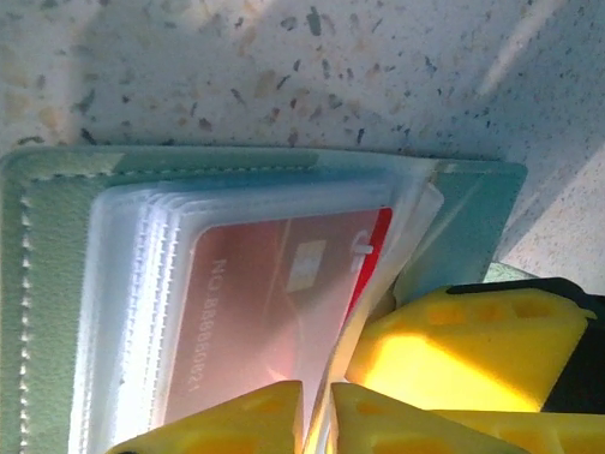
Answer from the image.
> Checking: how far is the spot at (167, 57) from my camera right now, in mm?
70 mm
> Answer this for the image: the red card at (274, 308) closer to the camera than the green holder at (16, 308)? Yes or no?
no
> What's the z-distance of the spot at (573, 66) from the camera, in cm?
17.0 cm
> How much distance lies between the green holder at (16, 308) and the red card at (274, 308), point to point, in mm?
44 mm
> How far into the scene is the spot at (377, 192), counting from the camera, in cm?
10.0 cm
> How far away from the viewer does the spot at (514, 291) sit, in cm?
13.6 cm
